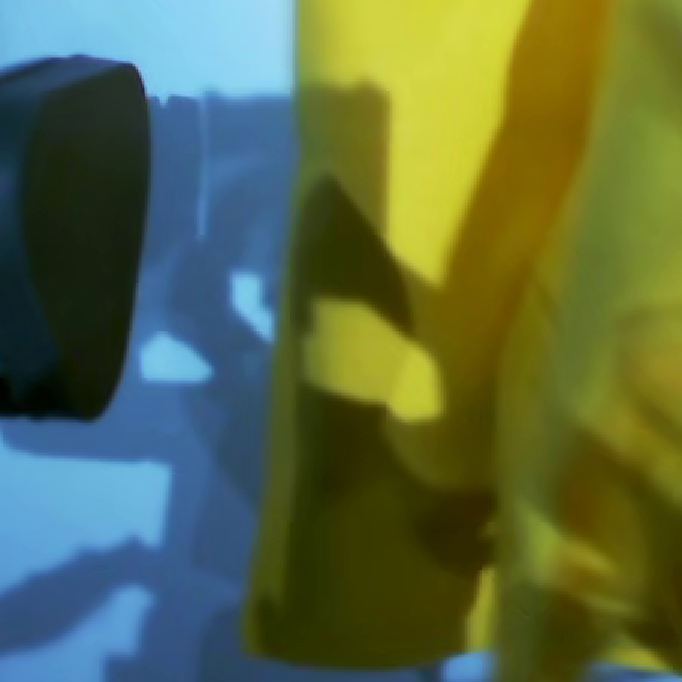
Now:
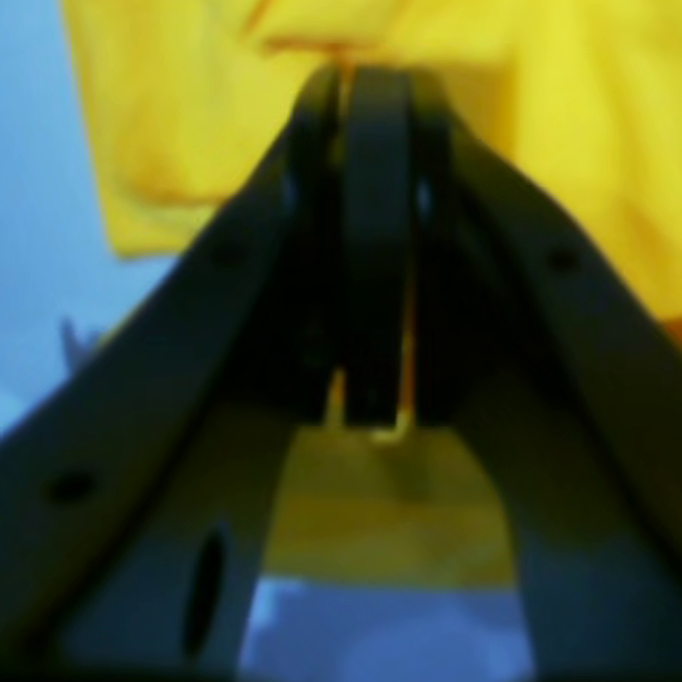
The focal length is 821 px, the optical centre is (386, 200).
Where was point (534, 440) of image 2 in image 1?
on the gripper
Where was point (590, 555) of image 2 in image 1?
on the gripper
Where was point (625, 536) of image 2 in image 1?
on the gripper
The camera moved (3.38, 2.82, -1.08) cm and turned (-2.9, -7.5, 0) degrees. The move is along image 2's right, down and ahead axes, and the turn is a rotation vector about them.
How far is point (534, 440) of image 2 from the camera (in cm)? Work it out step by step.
In image 1: it moves with the camera, so can't triangulate
Estimated depth ≈ 7.7 cm
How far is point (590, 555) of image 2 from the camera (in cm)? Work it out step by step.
In image 1: it moves with the camera, so can't triangulate
Estimated depth ≈ 6.6 cm
